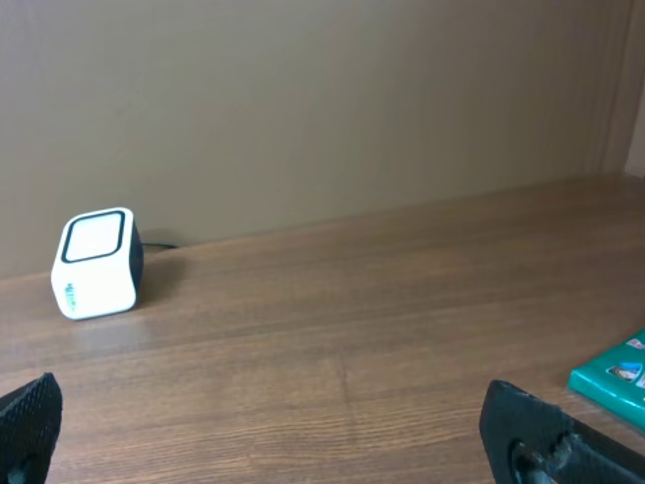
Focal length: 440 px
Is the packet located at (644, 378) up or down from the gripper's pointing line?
Down.
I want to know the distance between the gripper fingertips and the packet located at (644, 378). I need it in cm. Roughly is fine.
About 32 cm.
